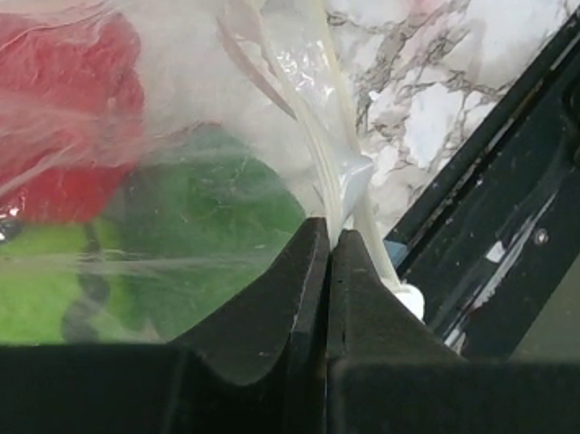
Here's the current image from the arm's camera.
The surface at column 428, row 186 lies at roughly 16.2 inches from the camera.
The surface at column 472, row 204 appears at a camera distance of 17.0 inches.
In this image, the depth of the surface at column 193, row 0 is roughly 12.1 inches.
